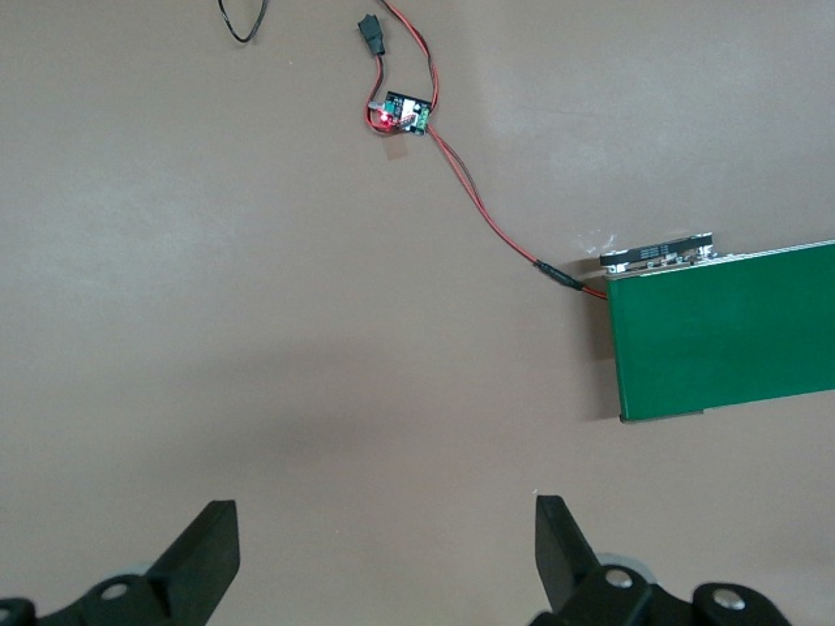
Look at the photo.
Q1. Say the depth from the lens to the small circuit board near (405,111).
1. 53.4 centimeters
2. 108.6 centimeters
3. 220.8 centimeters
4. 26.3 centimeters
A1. 1

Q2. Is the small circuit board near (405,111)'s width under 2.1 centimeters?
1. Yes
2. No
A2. 2

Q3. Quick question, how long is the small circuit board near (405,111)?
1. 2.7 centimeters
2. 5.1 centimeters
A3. 2

